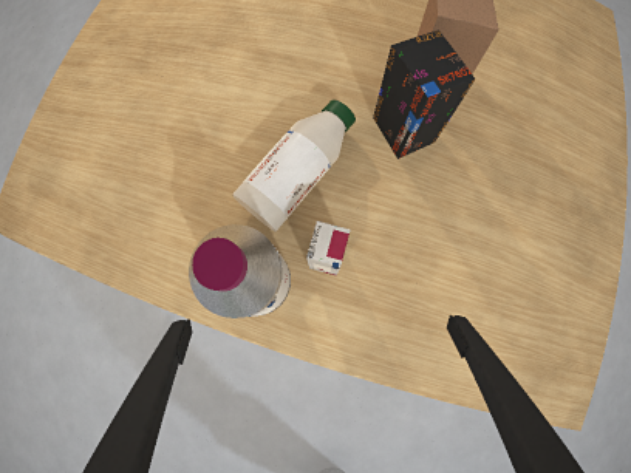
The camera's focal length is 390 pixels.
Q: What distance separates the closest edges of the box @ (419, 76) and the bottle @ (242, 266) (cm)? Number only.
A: 14
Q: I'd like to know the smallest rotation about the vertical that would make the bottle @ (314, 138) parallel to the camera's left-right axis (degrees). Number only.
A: 51
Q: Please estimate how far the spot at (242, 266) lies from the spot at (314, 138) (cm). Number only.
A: 15
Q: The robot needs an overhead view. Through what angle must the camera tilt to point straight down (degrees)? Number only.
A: 11
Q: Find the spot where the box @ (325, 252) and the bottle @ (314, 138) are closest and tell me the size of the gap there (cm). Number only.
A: 3
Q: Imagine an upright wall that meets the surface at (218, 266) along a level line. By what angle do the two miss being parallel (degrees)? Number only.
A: 90
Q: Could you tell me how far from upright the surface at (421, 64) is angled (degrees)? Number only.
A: 90
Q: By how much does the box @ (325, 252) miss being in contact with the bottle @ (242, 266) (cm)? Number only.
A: 2
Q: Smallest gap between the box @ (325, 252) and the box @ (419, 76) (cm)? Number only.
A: 10
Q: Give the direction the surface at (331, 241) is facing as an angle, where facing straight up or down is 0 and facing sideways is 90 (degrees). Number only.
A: 0
